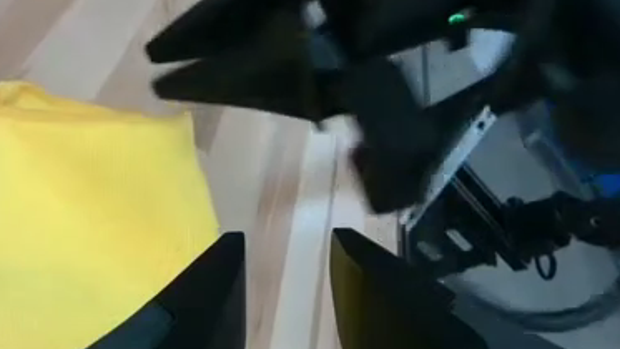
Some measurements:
[request] What left-right shift would put the TCP in line with the yellow towel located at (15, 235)?
[reply] Left by 101mm.
[request] How deep is the yellow towel relative to the fingertips, in the gripper's pointing direction?
[reply] About 100mm.
